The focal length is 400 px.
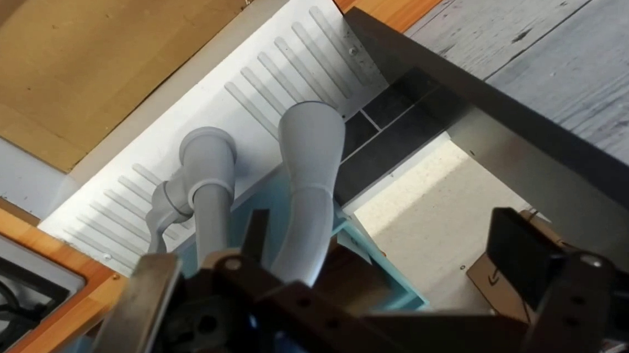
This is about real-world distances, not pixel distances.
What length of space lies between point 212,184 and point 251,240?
169 millimetres

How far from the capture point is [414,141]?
30.1 cm

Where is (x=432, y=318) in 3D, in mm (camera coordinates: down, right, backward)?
(34, 28, -96)

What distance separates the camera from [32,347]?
42.4 cm

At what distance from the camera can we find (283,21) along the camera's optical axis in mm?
315

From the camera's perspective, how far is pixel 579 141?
5.49 inches

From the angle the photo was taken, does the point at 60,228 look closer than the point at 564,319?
No

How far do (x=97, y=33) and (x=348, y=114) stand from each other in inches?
9.60

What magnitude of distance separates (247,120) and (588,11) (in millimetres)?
249

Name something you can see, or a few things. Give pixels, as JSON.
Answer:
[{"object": "curved spout", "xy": [309, 221]}]

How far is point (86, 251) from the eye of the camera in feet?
1.292

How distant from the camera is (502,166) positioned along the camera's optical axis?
0.220 metres

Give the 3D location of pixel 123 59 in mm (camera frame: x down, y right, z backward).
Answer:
(-114, -184, -393)

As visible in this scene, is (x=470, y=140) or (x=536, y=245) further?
(x=470, y=140)

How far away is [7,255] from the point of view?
0.358 metres

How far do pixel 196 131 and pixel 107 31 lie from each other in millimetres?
137

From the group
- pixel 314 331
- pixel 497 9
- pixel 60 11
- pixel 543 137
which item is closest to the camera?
pixel 314 331

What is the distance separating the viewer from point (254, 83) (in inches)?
13.19
